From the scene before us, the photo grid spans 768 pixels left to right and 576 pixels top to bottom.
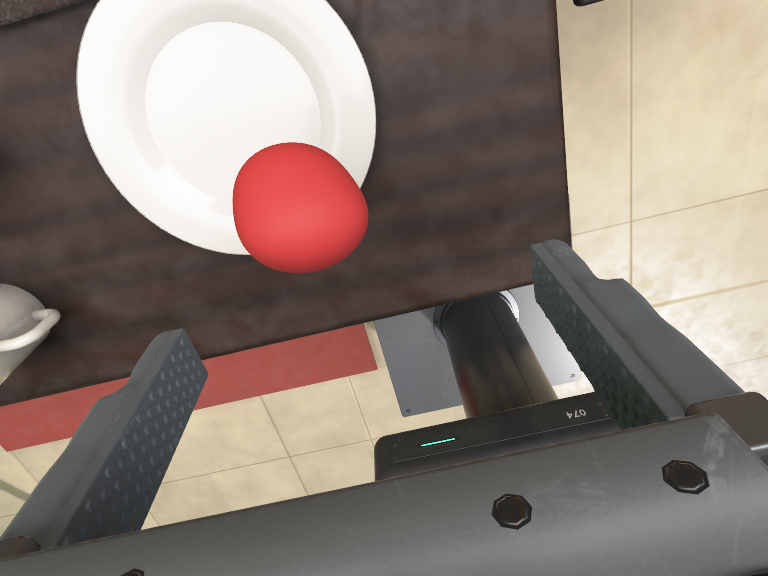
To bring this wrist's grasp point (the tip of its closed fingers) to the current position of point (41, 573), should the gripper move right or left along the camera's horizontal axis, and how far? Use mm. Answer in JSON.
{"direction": "left", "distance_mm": 40}

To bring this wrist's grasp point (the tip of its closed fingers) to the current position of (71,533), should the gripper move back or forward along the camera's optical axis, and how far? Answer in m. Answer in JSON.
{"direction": "back", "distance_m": 0.062}

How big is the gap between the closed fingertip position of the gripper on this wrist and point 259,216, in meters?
0.16

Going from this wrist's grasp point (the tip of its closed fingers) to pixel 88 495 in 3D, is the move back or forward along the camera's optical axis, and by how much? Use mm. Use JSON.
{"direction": "back", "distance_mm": 55}

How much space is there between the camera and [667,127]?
121.1 centimetres

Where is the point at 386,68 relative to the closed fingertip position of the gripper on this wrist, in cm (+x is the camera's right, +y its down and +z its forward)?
(1.0, -20.5, 27.5)

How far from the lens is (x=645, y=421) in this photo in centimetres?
8.8

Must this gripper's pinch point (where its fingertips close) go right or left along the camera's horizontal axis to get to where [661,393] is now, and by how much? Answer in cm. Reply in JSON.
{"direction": "right", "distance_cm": 5.7}

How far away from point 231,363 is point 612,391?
1491mm

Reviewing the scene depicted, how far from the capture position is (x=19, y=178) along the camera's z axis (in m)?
0.46

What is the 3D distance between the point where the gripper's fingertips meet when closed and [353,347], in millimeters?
1333

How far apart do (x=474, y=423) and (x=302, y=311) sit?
0.28m

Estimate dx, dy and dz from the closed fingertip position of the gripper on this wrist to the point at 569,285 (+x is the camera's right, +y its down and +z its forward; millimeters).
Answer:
(55, -9, -33)

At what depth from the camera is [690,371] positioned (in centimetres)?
8.6

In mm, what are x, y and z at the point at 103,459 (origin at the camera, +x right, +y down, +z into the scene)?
(-62, 38, 106)

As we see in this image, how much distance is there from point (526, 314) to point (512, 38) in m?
0.77

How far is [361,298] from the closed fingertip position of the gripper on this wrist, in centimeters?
38.6

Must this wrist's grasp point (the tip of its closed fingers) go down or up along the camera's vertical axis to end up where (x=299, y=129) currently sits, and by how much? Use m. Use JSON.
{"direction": "up", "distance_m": 0.156}

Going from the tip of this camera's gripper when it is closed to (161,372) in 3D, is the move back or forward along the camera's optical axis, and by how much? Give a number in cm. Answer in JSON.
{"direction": "back", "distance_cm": 1.9}

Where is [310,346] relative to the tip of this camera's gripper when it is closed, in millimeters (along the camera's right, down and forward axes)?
(-217, 171, 1311)
